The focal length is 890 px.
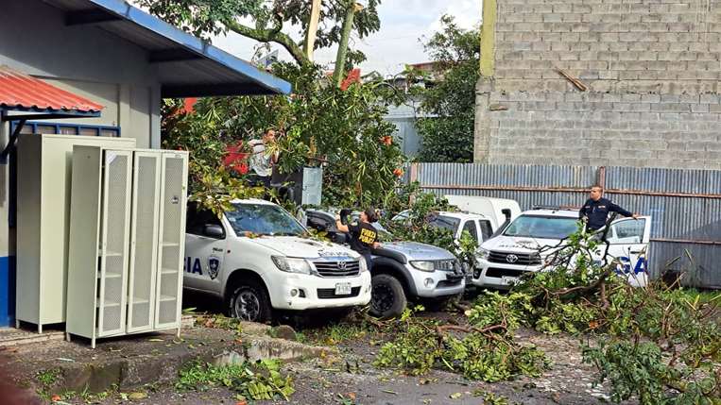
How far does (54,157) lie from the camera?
8859 mm

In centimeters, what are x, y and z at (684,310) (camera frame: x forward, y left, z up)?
(955, -347, -115)

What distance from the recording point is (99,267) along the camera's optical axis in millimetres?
8734

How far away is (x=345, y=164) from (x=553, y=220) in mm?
4002

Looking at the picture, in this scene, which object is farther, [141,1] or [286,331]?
[141,1]

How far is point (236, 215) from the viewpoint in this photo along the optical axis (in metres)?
12.4

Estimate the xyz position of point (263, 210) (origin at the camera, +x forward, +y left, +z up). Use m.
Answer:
(12.94, 1.41, -0.12)

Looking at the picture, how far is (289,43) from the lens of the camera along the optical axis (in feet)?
80.0

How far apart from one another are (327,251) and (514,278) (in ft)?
14.7

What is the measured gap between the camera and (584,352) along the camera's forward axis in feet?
26.3

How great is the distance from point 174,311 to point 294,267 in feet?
7.33

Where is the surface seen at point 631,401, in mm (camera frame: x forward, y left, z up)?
(8625, -2623, -1928)

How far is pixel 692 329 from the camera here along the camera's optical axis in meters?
8.98

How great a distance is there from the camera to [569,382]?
952 cm

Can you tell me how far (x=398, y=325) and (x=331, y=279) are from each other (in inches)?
59.8

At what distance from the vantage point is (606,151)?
21328mm

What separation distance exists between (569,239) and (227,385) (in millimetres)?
6360

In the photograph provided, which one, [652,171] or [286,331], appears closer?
[286,331]

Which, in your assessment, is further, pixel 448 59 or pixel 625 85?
pixel 448 59

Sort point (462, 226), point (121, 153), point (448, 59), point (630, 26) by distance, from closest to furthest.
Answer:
point (121, 153) < point (462, 226) < point (630, 26) < point (448, 59)

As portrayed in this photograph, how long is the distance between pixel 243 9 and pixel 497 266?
6358mm

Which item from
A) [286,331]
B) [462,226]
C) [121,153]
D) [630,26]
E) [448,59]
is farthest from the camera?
[448,59]

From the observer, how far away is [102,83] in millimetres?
9930
